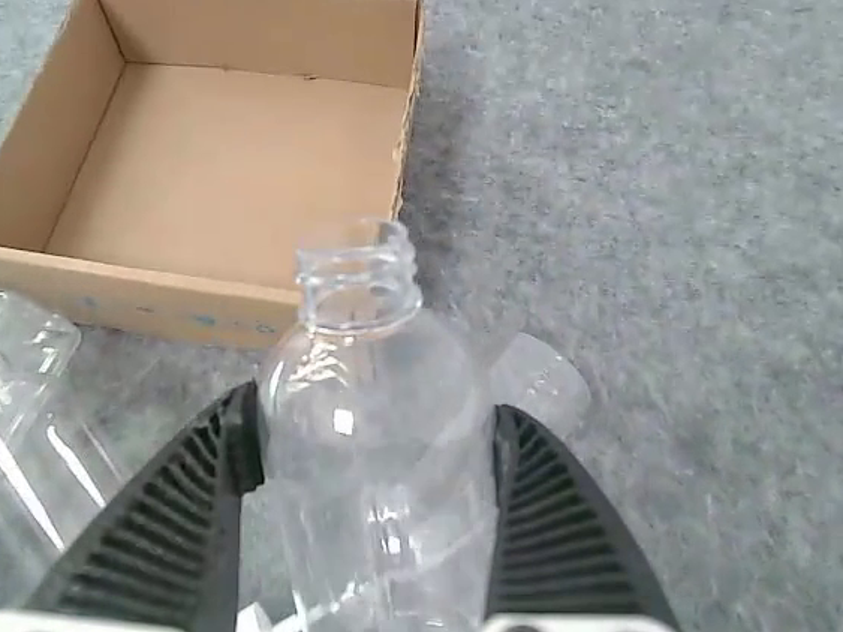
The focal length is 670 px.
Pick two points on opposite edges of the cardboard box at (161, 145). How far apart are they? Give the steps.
Actual size: about 20.5 cm
Edge pixels: (16, 122), (400, 183)
Apparent size = sqrt((400 - 16)^2 + (183 - 122)^2) = 389 px
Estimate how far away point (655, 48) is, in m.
0.439
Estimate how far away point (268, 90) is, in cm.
42.1
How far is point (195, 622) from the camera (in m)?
0.082
